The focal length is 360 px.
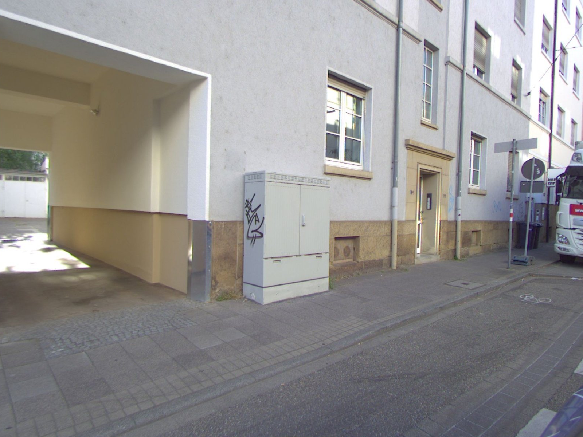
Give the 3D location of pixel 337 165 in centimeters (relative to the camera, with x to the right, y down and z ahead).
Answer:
(89, -97, 688)

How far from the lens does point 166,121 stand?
19.9ft

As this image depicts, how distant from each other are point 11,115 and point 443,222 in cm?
1384

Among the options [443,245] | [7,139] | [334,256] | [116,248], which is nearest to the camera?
[334,256]

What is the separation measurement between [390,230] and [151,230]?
16.6ft

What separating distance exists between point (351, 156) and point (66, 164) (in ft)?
28.2

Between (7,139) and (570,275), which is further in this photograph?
(7,139)

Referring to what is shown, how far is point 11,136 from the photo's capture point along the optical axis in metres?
11.7

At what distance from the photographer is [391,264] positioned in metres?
8.30

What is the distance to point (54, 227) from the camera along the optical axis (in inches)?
497

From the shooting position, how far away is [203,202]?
5.16 m

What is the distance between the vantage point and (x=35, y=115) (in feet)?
39.9

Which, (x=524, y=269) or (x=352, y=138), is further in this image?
(x=524, y=269)

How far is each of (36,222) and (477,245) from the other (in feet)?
71.0

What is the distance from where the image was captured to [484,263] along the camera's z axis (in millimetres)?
9464

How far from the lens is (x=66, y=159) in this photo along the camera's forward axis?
10.9 metres

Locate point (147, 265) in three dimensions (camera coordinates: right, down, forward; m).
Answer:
(-2.59, 0.81, 6.54)

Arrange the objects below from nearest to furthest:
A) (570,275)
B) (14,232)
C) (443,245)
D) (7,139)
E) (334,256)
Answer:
1. (334,256)
2. (570,275)
3. (443,245)
4. (7,139)
5. (14,232)

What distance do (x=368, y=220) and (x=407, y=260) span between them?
6.37 ft

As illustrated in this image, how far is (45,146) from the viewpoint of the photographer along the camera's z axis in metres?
12.4

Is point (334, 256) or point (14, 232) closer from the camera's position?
point (334, 256)

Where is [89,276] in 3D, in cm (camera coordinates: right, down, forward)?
(-363, 100, 654)

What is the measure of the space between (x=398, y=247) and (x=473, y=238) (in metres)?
4.77
